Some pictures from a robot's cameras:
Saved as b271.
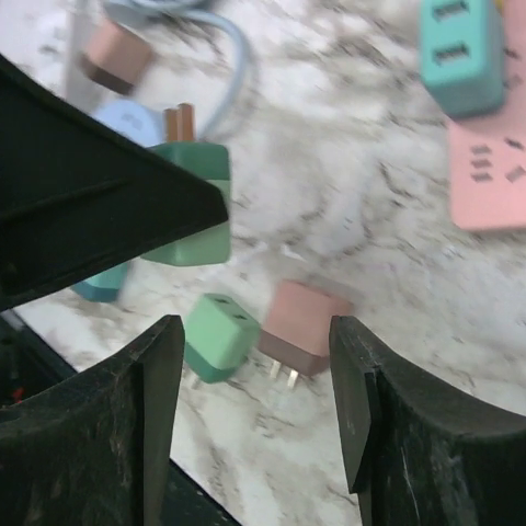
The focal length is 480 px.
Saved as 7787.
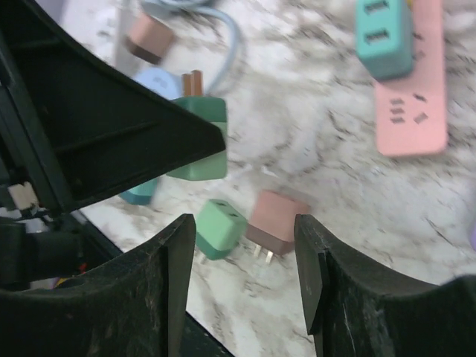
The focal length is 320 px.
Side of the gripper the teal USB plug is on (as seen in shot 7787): right
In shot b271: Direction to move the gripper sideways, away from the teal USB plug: left.
